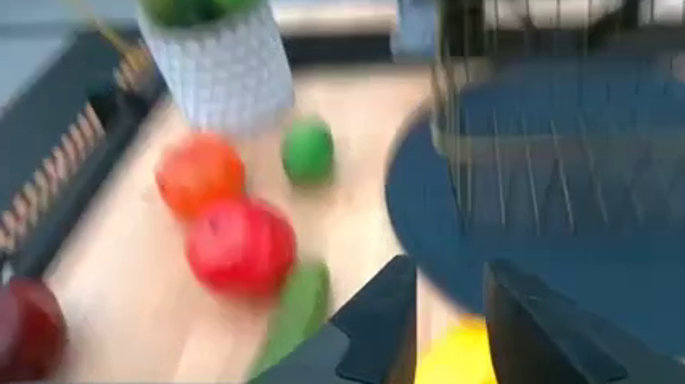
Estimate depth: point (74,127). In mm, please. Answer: around 2187 millimetres
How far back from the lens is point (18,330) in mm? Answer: around 378 millimetres
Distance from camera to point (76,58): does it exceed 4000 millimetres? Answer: nope
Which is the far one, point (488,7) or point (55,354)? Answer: point (488,7)
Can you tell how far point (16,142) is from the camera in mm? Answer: around 2187 millimetres
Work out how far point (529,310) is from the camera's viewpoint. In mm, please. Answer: around 76 millimetres
